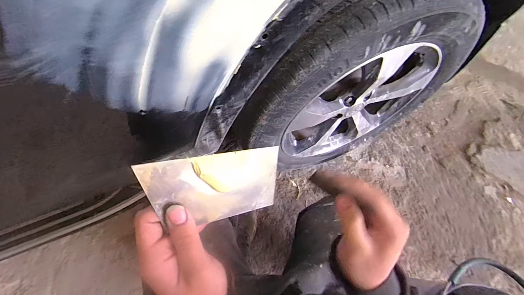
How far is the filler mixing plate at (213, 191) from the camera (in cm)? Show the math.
Edges: (132, 169), (278, 150)
Actual size ≈ 15.2 cm
Apparent size = √((278 - 132)² + (169 - 150)²) = 147 px
Focal length ≈ 240 px
Depth = focal length · actual size / apparent size = 240 · 15.2 / 147 = 24.8 cm
